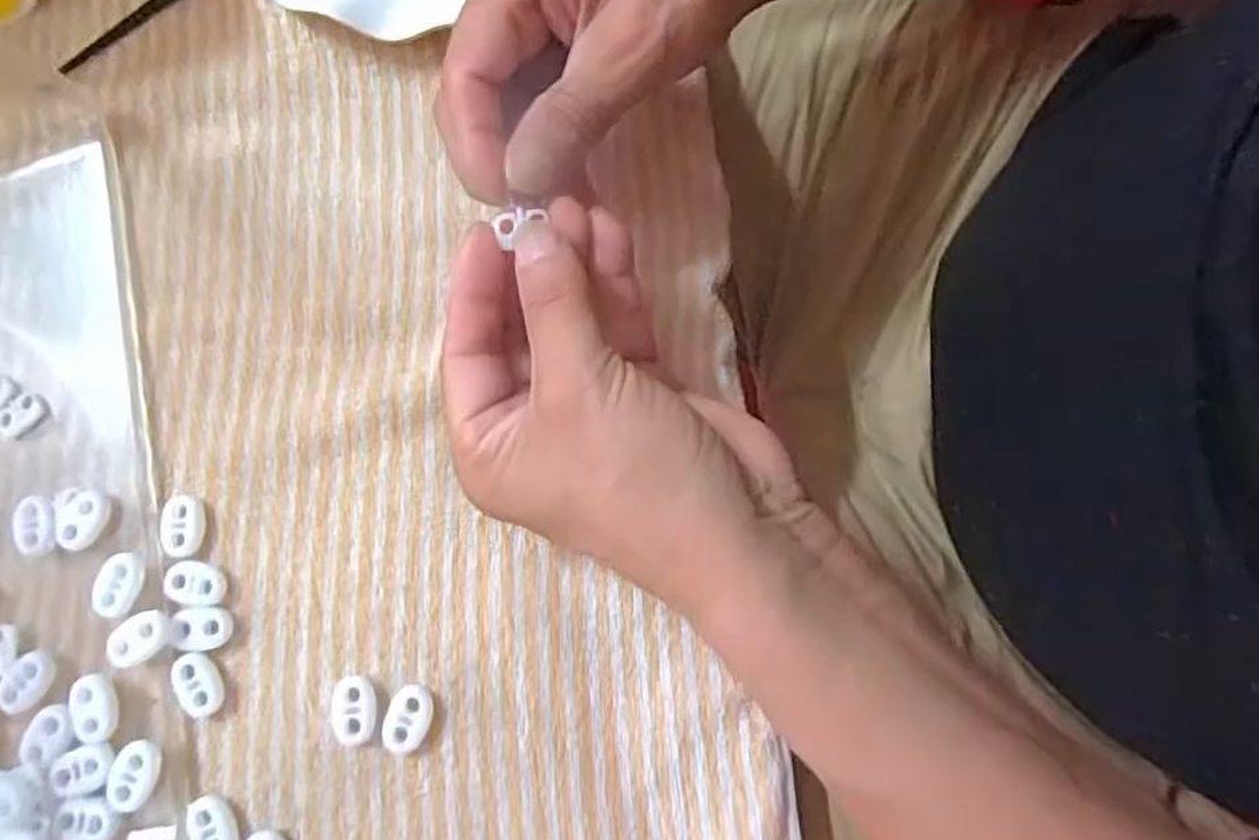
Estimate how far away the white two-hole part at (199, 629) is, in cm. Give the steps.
Endpoints: (172, 626), (235, 626)
True span ≈ 2.3 cm
Span in the image = 235 − 172 = 63 px
Focal length ≈ 800 px
Depth = focal length × true span ÷ span in the image = 800 × 2.3 ÷ 63 = 29.2 cm
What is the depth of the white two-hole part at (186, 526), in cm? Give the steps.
Endpoints: (183, 493), (183, 559)
True span ≈ 2.4 cm
Span in the image = 559 − 493 = 66 px
Depth = focal length × true span ÷ span in the image = 800 × 2.4 ÷ 66 = 29.1 cm
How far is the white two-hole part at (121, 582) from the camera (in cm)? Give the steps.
Endpoints: (135, 552), (101, 619)
True span ≈ 2.7 cm
Span in the image = √((135 − 101)² + (619 − 552)²) = 75 px
Depth = focal length × true span ÷ span in the image = 800 × 2.7 ÷ 75 = 28.8 cm
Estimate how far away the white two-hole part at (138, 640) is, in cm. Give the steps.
Endpoints: (105, 658), (169, 621)
True span ≈ 2.6 cm
Span in the image = √((169 − 105)² + (658 − 621)²) = 74 px
Depth = focal length × true span ÷ span in the image = 800 × 2.6 ÷ 74 = 28.1 cm
